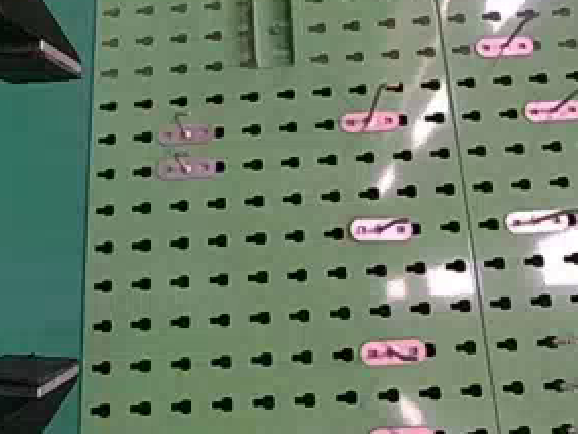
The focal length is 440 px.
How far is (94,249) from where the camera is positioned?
1.944ft

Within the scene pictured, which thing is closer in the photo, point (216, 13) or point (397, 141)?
point (397, 141)

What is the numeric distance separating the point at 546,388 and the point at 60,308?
615mm

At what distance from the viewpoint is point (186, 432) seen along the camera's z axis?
1.789ft

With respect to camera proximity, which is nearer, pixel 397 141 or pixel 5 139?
pixel 5 139

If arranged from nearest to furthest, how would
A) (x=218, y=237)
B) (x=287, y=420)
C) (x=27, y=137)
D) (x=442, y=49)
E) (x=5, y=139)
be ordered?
1. (x=5, y=139)
2. (x=27, y=137)
3. (x=287, y=420)
4. (x=218, y=237)
5. (x=442, y=49)

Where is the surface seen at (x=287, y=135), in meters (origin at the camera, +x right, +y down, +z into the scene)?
(-0.002, -0.115, 0.623)

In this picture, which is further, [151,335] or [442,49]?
[442,49]

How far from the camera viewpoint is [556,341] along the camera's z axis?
567 millimetres

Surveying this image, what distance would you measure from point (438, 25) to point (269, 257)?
0.427 m

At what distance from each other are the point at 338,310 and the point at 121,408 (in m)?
0.307

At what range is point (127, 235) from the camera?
597 millimetres

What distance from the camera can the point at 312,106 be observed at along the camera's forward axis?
632 millimetres

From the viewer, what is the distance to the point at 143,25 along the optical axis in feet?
2.185

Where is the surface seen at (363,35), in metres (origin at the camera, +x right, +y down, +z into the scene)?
(0.110, -0.270, 0.656)

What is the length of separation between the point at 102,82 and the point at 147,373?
16.60 inches

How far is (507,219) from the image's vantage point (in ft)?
1.955

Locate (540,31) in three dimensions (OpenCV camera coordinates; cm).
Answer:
(37.1, -27.4, 65.3)

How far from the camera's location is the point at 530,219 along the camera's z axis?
1.952ft

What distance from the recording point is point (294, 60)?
2.099 feet

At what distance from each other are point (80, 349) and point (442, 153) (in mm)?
556

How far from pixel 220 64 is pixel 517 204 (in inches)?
18.37

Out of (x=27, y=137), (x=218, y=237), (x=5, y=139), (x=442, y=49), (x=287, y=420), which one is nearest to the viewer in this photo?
(x=5, y=139)
